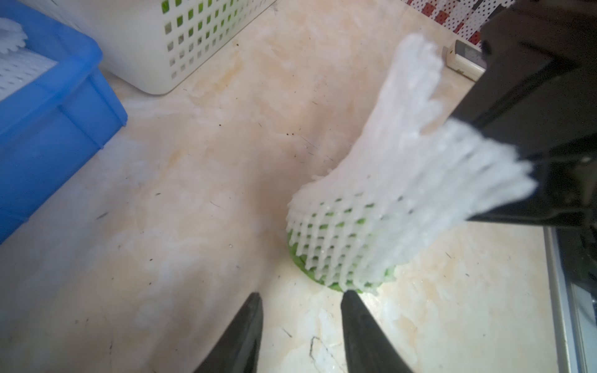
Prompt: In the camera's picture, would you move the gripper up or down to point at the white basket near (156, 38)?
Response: up

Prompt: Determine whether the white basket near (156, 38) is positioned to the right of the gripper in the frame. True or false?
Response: false

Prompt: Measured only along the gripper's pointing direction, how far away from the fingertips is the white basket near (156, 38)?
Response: 0.098 meters

